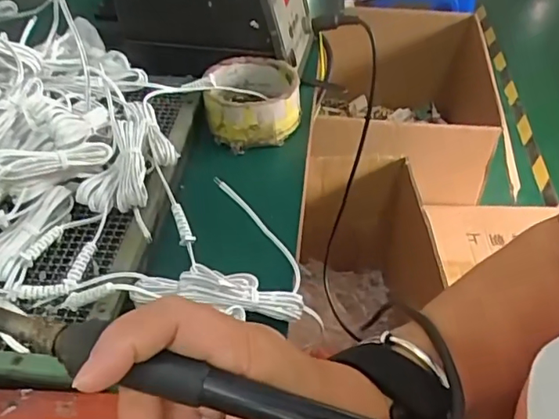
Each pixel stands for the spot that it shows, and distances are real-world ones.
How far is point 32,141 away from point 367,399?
10.69 inches

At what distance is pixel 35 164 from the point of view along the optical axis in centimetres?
33.1

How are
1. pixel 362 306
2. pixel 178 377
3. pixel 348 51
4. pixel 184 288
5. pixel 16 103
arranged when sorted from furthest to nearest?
pixel 348 51 > pixel 362 306 > pixel 16 103 > pixel 184 288 > pixel 178 377

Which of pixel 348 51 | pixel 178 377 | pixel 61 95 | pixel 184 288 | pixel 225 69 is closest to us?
pixel 178 377

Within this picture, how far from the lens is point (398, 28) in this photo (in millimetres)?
1473

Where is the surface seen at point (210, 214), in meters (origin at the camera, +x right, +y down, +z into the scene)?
(-0.057, 0.004, 0.453)

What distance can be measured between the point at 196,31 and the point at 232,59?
3.9 centimetres

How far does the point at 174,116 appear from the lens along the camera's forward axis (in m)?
0.458

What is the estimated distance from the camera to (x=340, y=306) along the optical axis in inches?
37.64

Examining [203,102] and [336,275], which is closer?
[203,102]

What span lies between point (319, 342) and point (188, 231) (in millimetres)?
545

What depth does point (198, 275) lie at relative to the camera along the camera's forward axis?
0.316 m

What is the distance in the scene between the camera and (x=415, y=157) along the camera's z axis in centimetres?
117.3

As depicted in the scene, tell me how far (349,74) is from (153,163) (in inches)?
43.08

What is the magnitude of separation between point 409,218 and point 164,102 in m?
0.702

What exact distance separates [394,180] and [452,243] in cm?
22.8

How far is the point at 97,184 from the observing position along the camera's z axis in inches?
14.27

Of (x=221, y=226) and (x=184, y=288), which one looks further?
(x=221, y=226)

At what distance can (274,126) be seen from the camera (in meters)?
0.454

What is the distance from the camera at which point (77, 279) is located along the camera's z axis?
12.72 inches

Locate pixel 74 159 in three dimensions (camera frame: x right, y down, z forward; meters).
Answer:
(-0.131, -0.032, 0.352)

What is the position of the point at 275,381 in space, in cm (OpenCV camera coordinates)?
(-0.2, 6.3, 20.0)

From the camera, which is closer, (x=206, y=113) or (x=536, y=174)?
(x=206, y=113)
